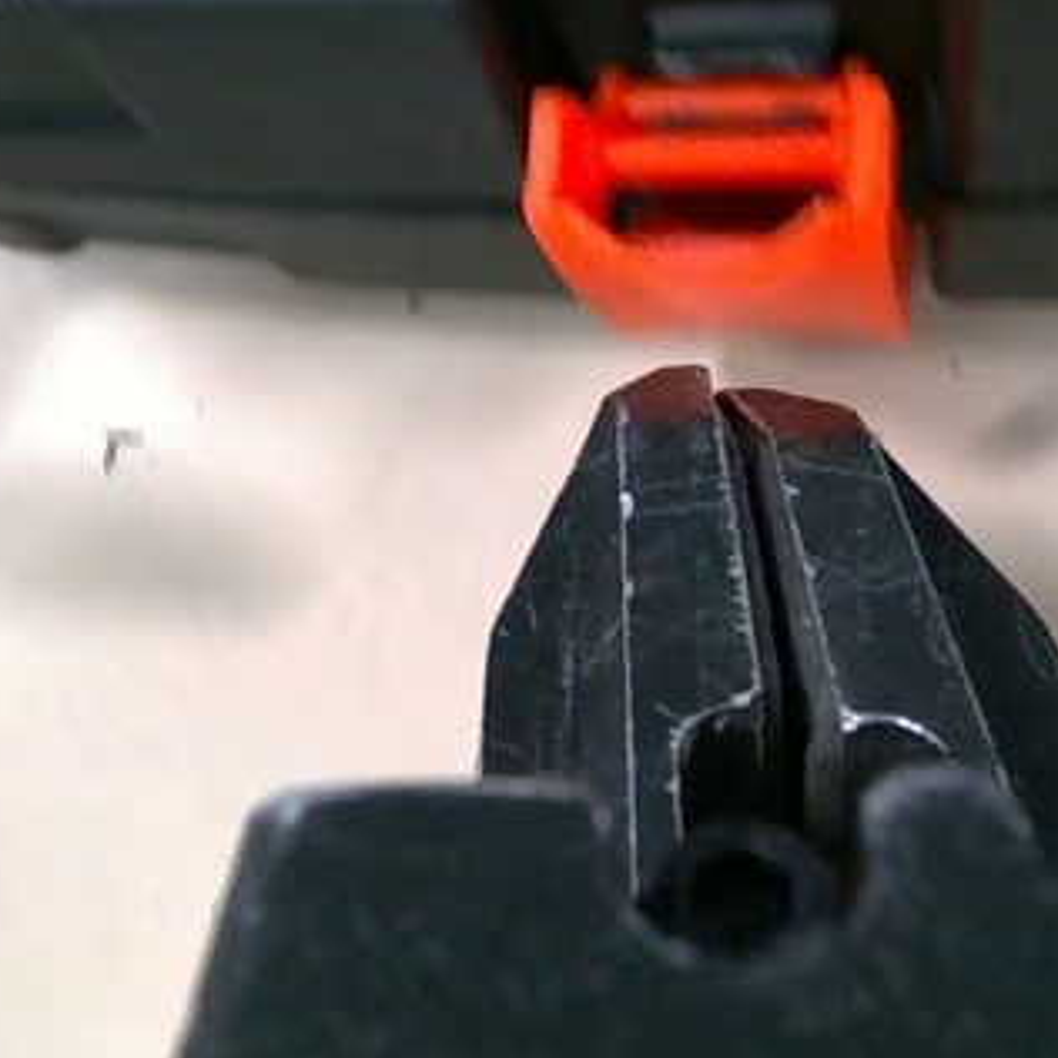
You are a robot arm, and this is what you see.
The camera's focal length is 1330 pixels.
How wide must the gripper open to fit around the orange latch (mm)? Just the number.

28

